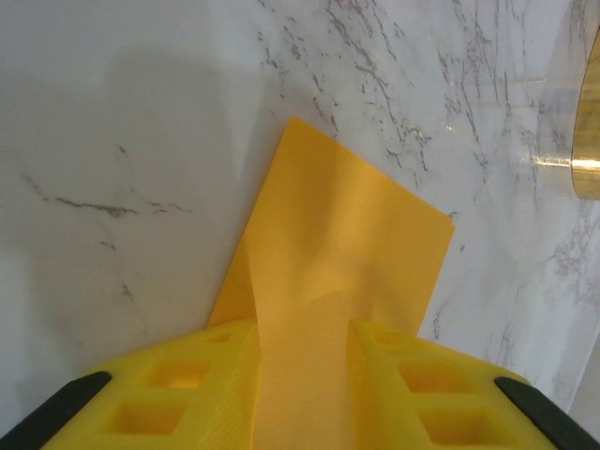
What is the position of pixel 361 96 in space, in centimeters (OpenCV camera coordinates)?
(1.7, -3.4, 9.8)

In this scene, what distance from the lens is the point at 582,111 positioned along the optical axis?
0.711ft

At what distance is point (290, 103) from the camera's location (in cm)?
8.4

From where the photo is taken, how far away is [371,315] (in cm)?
12.6

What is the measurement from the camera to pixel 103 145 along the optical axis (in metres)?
0.06

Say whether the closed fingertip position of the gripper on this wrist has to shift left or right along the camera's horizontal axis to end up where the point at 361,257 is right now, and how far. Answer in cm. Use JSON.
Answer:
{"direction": "right", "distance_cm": 1.8}

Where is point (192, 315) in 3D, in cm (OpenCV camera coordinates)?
(-2.3, 2.0, 8.1)

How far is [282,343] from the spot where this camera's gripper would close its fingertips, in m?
0.008

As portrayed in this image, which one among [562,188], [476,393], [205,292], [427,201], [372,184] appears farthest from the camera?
[562,188]

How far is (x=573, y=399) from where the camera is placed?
50.1 cm

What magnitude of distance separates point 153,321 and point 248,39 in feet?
0.20

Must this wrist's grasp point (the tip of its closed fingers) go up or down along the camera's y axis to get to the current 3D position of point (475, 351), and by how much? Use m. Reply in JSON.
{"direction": "down", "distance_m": 0.042}

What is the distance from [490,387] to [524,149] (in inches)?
6.19

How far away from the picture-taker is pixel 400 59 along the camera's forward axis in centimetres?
10.5

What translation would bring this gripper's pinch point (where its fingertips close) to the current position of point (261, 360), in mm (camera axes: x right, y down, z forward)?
(-11, 7, 2)

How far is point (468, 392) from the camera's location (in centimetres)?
6.2

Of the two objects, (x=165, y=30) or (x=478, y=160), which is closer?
(x=165, y=30)

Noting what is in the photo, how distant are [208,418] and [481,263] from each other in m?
0.16

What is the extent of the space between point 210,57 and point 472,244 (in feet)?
0.47

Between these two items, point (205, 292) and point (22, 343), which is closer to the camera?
point (22, 343)

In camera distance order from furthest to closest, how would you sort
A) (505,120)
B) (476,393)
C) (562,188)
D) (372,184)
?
(562,188)
(505,120)
(372,184)
(476,393)

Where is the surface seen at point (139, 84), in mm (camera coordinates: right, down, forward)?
(-28, -24, 63)

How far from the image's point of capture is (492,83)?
14.4 cm

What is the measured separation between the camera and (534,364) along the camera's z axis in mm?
305

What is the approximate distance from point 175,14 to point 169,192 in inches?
1.25

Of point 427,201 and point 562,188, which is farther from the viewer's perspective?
point 562,188
